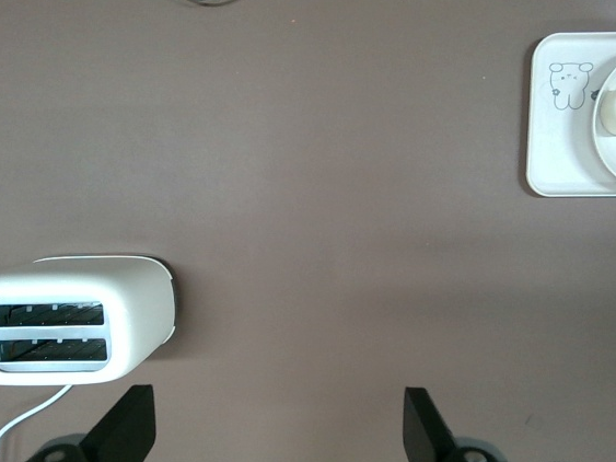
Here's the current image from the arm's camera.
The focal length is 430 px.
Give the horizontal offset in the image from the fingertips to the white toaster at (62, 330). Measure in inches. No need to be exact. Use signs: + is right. -11
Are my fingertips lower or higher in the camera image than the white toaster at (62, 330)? lower
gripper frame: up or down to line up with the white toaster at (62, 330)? down
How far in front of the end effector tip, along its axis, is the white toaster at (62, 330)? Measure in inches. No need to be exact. 13
